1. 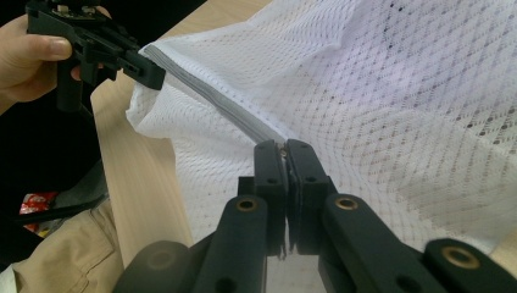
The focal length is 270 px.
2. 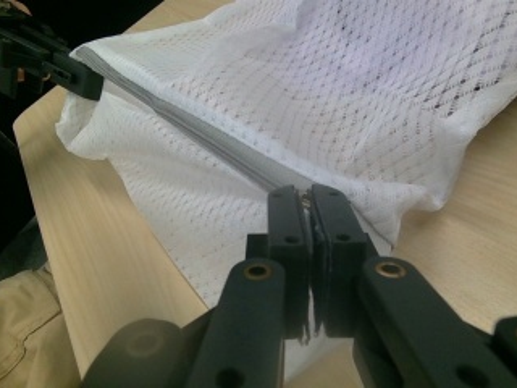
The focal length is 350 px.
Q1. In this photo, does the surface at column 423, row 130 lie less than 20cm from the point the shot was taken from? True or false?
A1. True.

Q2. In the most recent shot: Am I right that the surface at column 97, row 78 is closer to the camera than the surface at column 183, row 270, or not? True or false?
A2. False.

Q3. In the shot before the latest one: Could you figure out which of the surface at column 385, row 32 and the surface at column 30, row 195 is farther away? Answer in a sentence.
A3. The farther one is the surface at column 30, row 195.

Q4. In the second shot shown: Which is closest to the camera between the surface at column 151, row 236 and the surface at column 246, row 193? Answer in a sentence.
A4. The surface at column 246, row 193 is closer to the camera.

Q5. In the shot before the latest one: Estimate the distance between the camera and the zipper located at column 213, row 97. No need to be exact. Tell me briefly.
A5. Close to 17cm.

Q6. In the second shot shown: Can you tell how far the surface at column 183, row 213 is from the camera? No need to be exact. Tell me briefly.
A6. Roughly 20cm from the viewpoint.

